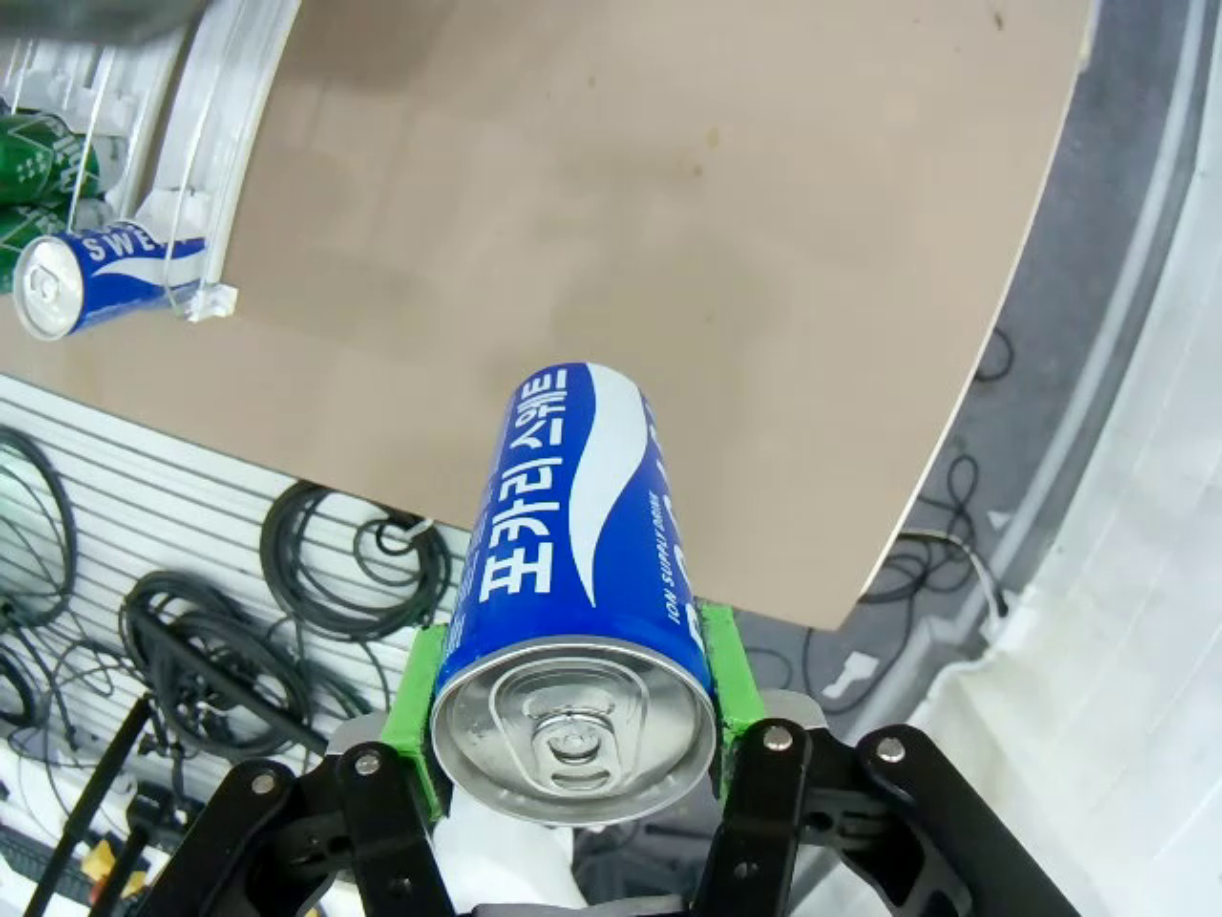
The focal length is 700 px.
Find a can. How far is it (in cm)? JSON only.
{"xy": [575, 717], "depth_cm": 11.7}
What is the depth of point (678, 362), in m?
0.423
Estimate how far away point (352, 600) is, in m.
0.635
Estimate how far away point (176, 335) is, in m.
0.394
